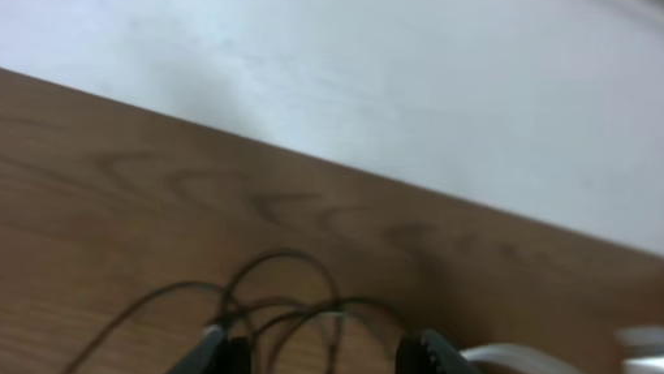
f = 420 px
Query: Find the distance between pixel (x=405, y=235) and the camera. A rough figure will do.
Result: About 64cm from the camera.
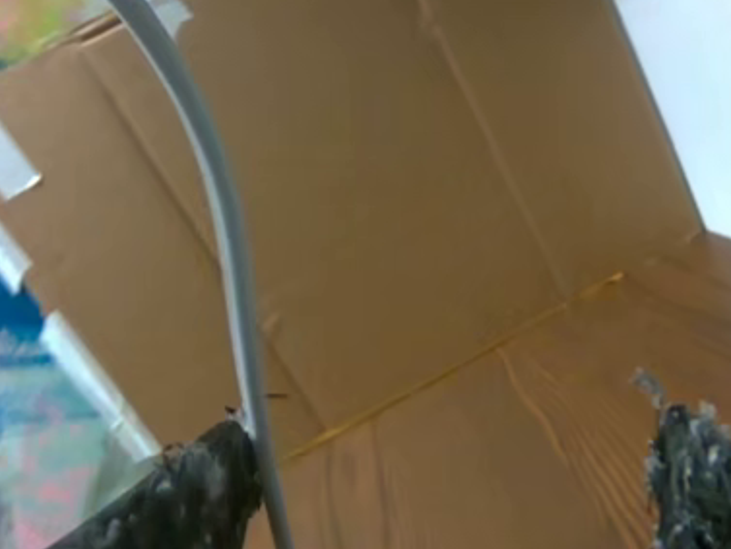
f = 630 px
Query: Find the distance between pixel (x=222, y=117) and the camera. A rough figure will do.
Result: About 79cm from the camera.
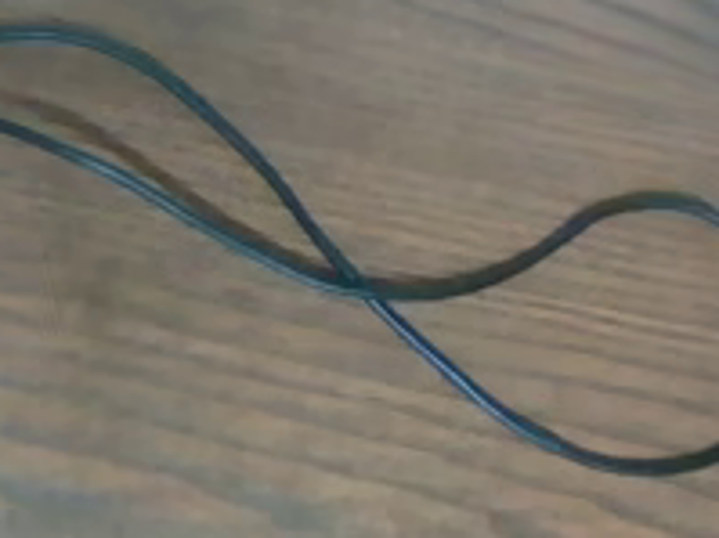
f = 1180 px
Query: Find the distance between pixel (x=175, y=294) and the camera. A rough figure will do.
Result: About 40cm from the camera.
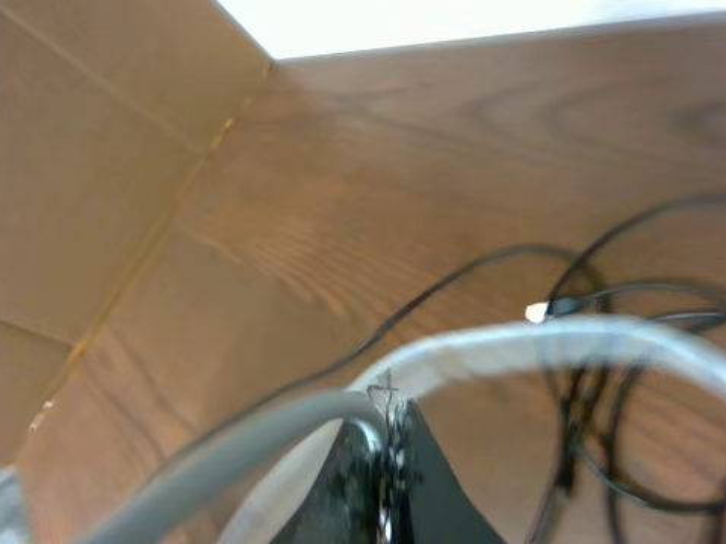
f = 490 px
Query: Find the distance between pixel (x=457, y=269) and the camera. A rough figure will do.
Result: About 42cm from the camera.
